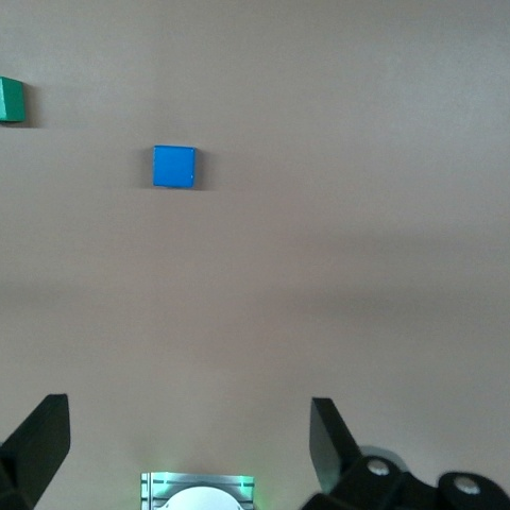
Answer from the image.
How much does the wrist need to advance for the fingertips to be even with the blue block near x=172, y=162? The blue block near x=172, y=162 lies ahead of the gripper tips, along the gripper axis, by 36.9cm.
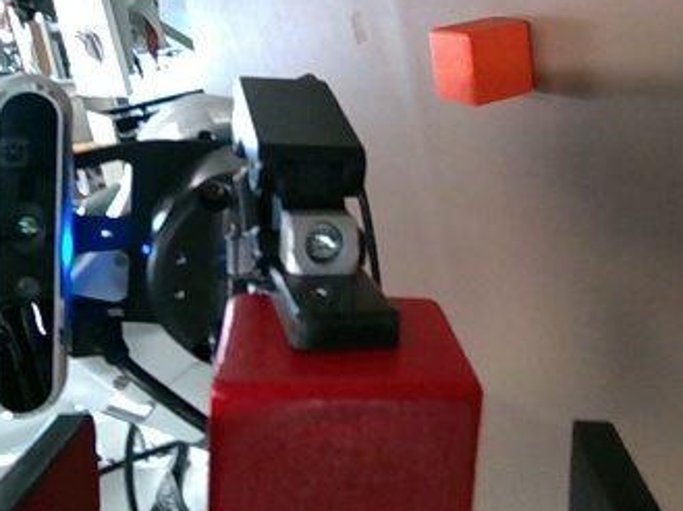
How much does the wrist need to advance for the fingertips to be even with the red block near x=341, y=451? The red block near x=341, y=451 lies ahead of the gripper tips, along the gripper axis, by 4.1cm.
